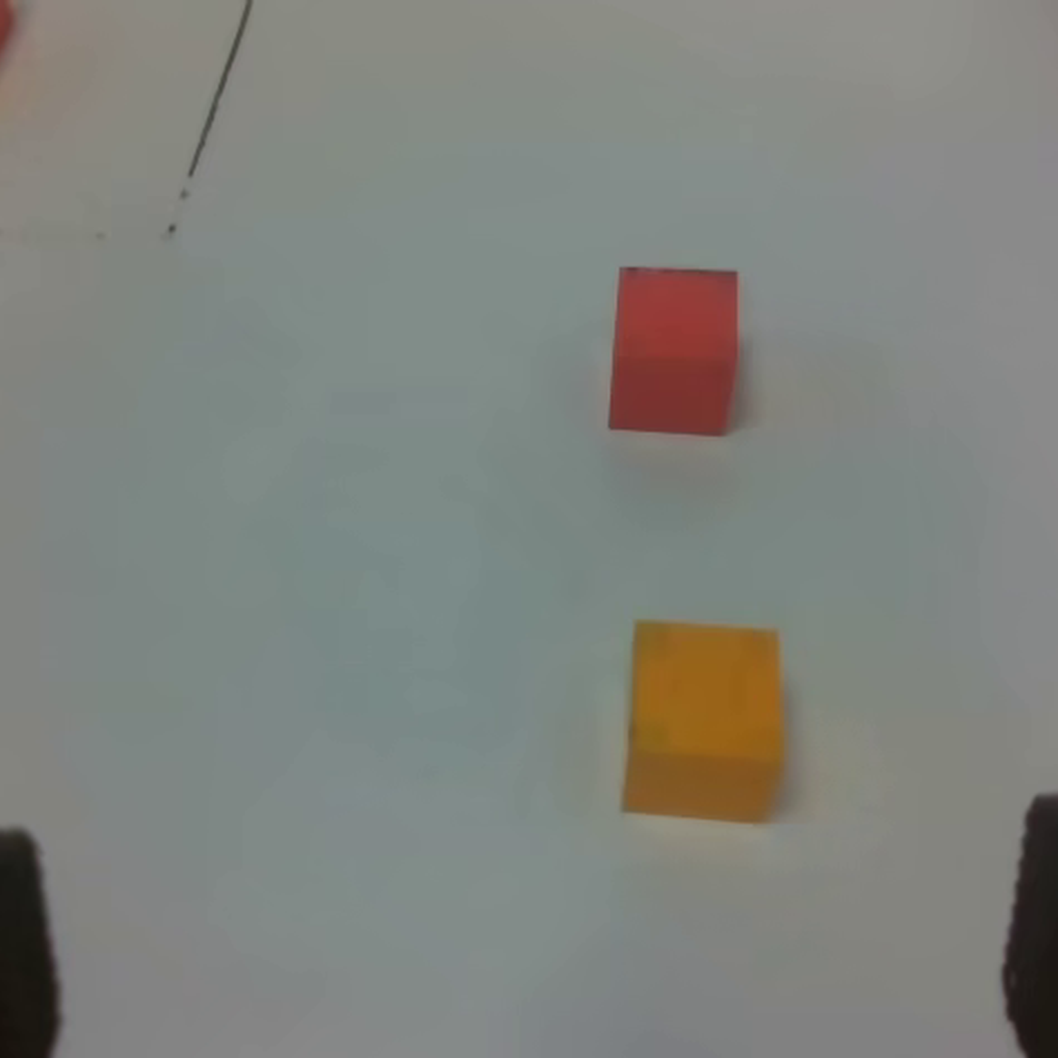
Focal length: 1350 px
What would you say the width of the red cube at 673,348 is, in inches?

~1.6 inches

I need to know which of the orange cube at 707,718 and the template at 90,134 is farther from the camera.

the template

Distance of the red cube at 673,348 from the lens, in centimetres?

~43.9 centimetres

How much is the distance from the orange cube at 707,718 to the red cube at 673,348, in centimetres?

~13.6 centimetres

